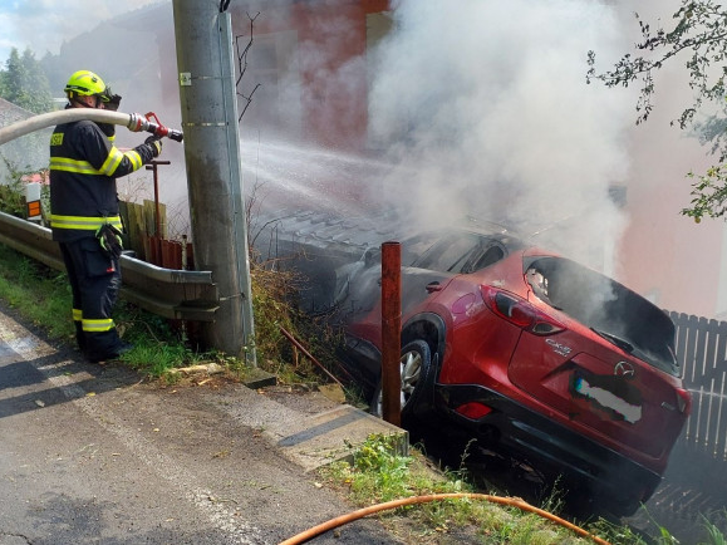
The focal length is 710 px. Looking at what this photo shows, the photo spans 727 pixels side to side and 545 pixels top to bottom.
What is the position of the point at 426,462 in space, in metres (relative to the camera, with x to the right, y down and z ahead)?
(0.34, 1.03, 3.81)

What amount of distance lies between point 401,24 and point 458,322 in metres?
6.10

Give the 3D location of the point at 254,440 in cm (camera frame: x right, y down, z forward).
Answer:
(-54, 83, 350)

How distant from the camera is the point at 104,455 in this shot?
3.29m

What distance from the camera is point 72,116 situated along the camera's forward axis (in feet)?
10.1

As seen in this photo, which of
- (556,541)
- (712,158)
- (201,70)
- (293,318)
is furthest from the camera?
(712,158)

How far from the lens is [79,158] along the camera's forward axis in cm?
416

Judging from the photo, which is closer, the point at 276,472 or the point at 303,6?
the point at 276,472

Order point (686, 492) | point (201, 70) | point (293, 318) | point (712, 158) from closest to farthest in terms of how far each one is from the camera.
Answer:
point (201, 70)
point (293, 318)
point (686, 492)
point (712, 158)

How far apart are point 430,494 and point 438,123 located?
6.05m

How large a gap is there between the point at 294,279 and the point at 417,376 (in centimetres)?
147

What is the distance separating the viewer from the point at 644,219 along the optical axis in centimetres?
977

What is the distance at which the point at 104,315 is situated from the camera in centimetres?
436

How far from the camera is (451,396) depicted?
4.45 m

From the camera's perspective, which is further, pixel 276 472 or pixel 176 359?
pixel 176 359

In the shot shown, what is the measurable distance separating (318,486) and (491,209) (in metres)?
4.75

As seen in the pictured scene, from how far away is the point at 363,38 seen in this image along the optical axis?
998 centimetres

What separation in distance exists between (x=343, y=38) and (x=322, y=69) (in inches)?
28.8

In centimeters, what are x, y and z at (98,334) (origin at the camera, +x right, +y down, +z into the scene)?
(-164, 39, 436)

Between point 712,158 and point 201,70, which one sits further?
point 712,158

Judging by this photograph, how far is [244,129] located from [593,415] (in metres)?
9.48

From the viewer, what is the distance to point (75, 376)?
13.9 feet

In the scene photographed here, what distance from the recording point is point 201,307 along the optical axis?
14.5ft
